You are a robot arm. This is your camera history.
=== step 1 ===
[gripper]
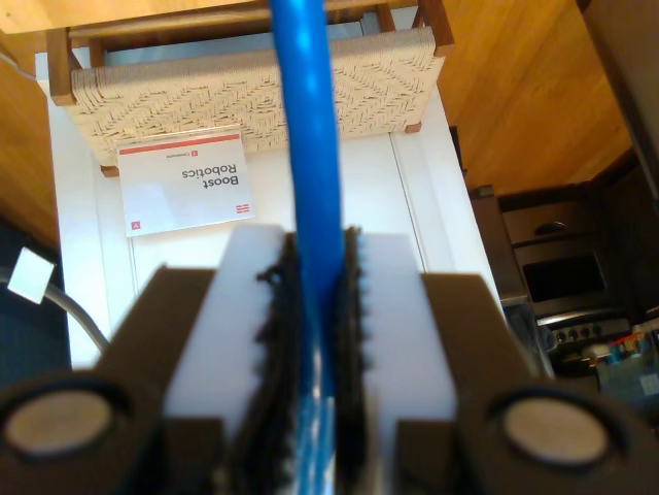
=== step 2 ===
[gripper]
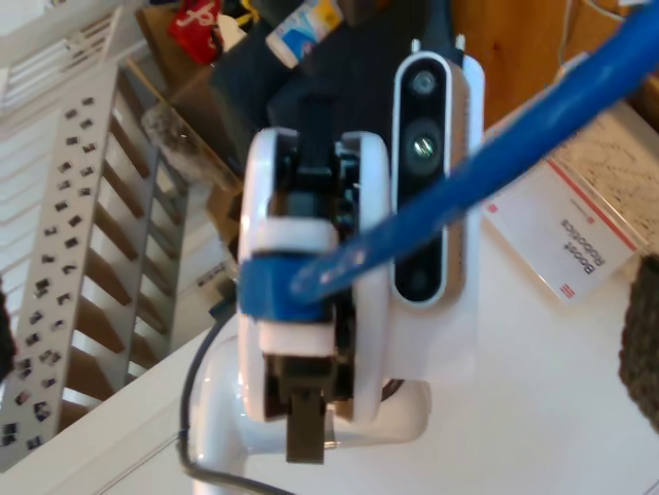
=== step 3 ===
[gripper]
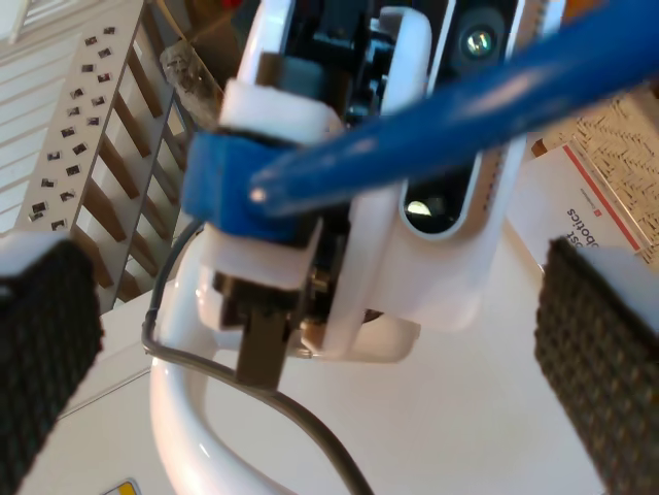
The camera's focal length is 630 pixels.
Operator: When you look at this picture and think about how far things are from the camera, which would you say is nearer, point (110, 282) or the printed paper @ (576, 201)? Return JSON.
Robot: {"answer": "printed paper @ (576, 201)"}
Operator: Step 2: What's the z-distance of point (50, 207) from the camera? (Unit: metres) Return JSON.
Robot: {"answer_m": 3.26}
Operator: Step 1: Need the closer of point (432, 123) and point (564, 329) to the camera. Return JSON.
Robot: {"answer": "point (432, 123)"}
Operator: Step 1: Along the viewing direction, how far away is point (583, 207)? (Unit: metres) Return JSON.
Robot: {"answer_m": 3.36}
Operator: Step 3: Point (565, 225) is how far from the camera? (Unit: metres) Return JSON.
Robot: {"answer_m": 1.41}
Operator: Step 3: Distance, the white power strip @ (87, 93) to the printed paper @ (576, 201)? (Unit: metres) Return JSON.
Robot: {"answer_m": 2.76}
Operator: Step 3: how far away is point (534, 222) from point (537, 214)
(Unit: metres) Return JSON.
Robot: {"answer_m": 0.02}
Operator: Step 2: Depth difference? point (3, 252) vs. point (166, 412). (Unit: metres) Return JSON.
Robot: {"answer_m": 1.97}
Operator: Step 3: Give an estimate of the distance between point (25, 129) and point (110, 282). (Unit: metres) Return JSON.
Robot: {"answer_m": 0.98}
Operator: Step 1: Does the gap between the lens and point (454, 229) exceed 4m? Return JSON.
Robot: {"answer": false}
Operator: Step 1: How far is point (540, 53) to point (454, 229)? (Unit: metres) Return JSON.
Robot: {"answer_m": 0.90}
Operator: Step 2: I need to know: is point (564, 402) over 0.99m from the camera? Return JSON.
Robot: {"answer": true}
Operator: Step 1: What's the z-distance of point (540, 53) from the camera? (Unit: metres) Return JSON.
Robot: {"answer_m": 2.15}
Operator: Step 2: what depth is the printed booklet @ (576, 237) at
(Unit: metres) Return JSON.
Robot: {"answer_m": 1.44}
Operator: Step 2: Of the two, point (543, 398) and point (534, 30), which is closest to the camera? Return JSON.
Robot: {"answer": "point (543, 398)"}
